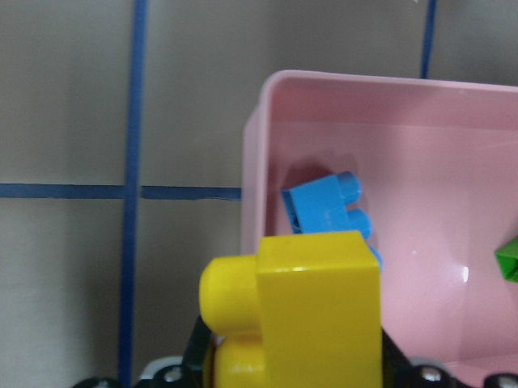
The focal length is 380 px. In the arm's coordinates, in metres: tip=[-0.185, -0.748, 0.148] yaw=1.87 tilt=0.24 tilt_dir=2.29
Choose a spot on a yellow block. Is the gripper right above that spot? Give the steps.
Yellow block: pixel (316, 316)
Spot straight below the gripper: (290, 329)
Error right in the image ≈ -0.002 m
Error up in the image ≈ 0.020 m
Image right, in the arm's axes = (cos(yaw), sin(yaw)) = (cos(1.87), sin(1.87)) = (-0.295, 0.956)
Image up, in the arm's axes = (-sin(yaw), cos(yaw)) = (-0.956, -0.295)
Move = error right × image right + error up × image up = -0.002 × (-0.295, 0.956) + 0.020 × (-0.956, -0.295) = (-0.019, -0.008) m
New position = tip + move = (-0.185, -0.748) + (-0.019, -0.008) = (-0.204, -0.756) m
Length of the move = √((-0.019)² + (-0.008)²) = 0.021 m
Lined up (within 0.02 m)? 0.021 ≥ 0.02, so no
